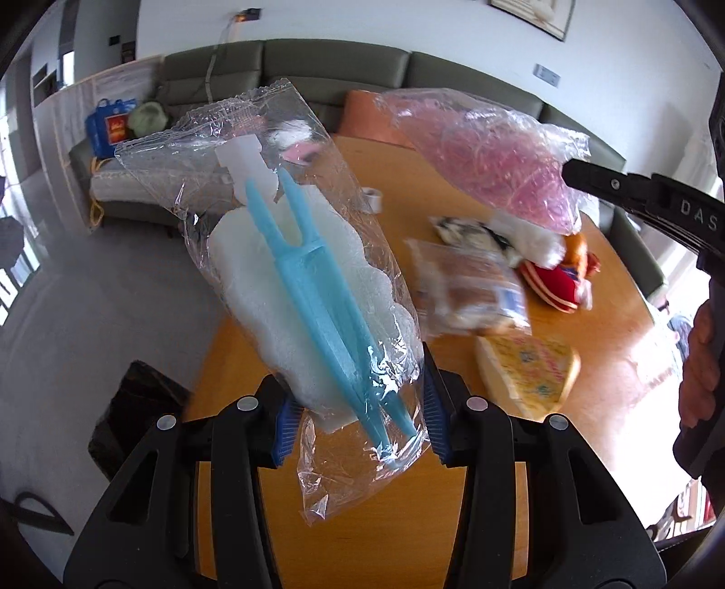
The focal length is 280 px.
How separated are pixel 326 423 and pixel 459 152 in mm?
149

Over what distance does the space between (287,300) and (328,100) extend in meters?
1.387

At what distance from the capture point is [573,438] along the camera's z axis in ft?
0.177

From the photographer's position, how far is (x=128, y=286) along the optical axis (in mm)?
953

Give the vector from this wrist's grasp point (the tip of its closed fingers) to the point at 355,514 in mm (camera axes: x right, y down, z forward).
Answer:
(-6, 118, 16)

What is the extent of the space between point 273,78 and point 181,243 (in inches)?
38.95

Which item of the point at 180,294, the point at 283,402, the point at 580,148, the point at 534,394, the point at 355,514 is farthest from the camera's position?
the point at 180,294

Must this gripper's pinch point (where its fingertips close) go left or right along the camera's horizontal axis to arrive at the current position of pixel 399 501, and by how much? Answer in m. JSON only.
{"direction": "right", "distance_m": 0.026}

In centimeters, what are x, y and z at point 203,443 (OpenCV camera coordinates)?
(-4.6, 4.4, 6.2)

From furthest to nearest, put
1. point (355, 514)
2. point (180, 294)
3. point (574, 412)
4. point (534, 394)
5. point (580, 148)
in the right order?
point (180, 294) → point (574, 412) → point (534, 394) → point (355, 514) → point (580, 148)

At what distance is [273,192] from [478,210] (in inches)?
17.23

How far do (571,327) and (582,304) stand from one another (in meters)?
0.052

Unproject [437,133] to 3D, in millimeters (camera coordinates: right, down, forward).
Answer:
(41, -87, 135)

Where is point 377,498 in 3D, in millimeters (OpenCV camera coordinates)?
(10, 145, 156)

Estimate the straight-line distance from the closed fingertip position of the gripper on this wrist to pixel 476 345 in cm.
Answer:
14.8

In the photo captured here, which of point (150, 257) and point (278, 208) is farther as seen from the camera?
point (150, 257)

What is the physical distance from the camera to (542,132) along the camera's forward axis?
0.123 meters

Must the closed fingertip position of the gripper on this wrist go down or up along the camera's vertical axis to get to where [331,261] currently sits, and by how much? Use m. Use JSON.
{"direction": "up", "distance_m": 0.043}

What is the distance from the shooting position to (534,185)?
0.448 feet

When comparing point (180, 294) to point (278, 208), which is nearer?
point (278, 208)

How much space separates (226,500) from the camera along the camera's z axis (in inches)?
1.62

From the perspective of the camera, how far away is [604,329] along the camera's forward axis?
0.316 meters

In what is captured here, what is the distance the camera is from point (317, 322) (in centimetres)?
8.0

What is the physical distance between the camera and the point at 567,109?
1.098m

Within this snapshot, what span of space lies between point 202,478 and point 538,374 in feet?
0.920

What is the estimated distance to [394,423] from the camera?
95mm

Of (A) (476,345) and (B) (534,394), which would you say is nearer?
(B) (534,394)
